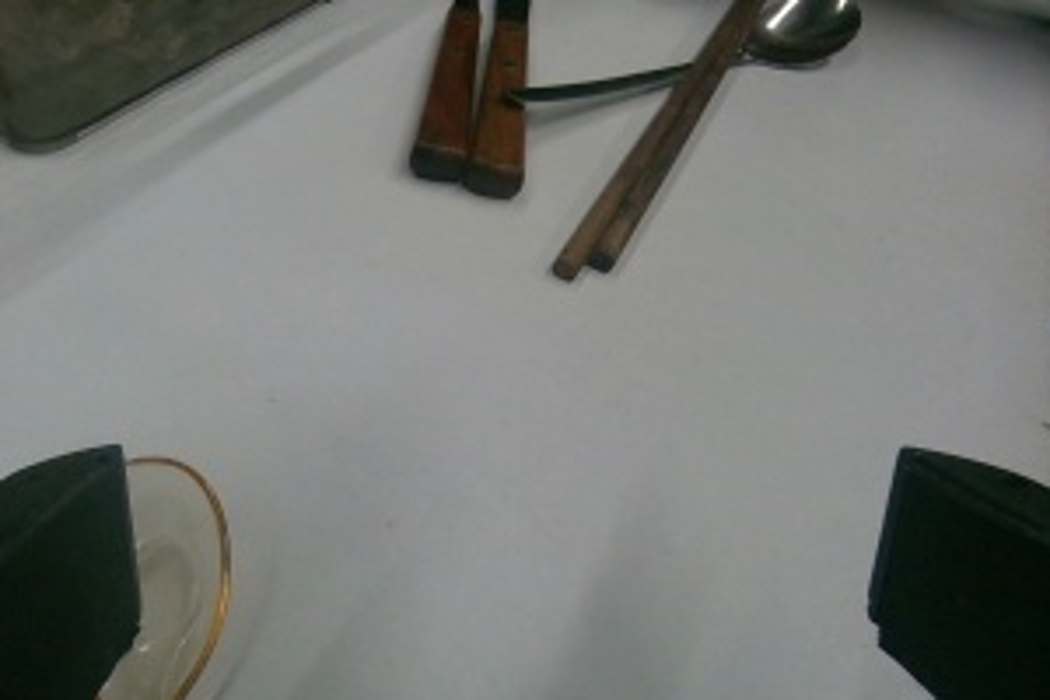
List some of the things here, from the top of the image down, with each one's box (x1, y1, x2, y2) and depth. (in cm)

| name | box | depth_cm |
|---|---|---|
| wooden chopstick | [553, 0, 763, 280] | 21.4 |
| wooden handled utensil | [410, 0, 480, 182] | 21.7 |
| wooden handled utensil | [466, 0, 528, 200] | 21.5 |

